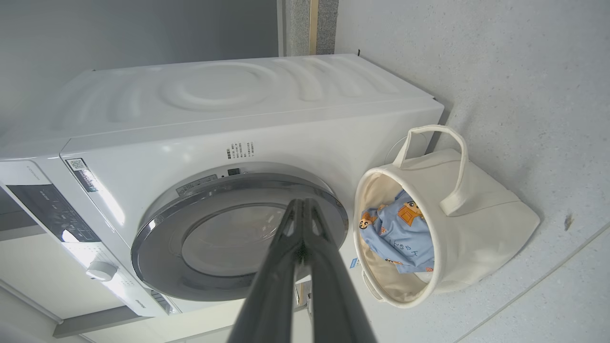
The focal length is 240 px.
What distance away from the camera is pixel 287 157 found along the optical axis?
48.8cm

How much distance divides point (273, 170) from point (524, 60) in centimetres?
48.9

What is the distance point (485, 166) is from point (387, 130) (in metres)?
0.22

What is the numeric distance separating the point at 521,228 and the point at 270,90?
548 millimetres

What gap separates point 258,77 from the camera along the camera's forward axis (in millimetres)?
597

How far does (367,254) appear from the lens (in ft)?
2.10

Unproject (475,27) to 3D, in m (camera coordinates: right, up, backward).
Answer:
(0.345, 0.328, -0.463)

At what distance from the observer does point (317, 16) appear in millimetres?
933

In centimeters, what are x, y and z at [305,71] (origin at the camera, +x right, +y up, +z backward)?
(0.1, 32.5, -65.3)

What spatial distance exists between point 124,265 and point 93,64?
0.92 meters

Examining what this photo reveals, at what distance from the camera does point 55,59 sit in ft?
2.92

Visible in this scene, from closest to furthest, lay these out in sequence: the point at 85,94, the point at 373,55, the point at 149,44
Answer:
the point at 85,94 < the point at 373,55 < the point at 149,44

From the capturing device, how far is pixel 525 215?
39.1cm

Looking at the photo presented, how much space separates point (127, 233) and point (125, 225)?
0.065 ft

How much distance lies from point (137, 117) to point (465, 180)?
0.56 m

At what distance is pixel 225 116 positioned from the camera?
1.402 feet

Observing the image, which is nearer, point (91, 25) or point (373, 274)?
point (373, 274)

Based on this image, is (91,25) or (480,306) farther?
(91,25)

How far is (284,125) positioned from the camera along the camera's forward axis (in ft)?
1.43

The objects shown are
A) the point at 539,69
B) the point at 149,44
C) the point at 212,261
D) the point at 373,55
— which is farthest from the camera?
the point at 149,44

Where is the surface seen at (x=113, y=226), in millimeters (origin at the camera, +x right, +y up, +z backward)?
(-378, -73, -454)

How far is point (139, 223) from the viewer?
469 mm

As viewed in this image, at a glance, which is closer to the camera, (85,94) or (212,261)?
(85,94)
